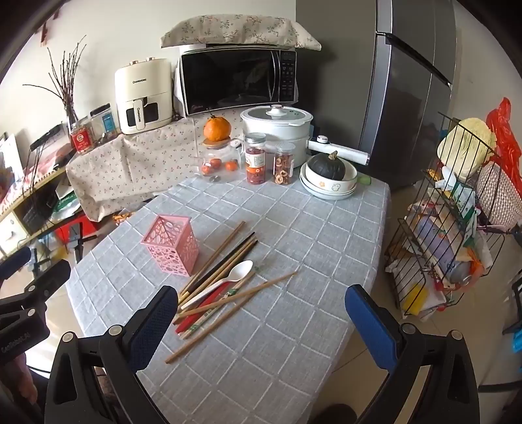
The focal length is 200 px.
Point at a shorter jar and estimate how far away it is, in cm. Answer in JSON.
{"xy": [283, 156], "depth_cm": 53.0}
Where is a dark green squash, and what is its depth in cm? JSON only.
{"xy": [327, 165], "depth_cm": 48.3}
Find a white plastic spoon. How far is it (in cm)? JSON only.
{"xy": [240, 271], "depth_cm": 37.6}
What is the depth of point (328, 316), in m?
0.319
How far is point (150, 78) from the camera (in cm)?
47.6
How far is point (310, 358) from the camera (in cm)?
26.9
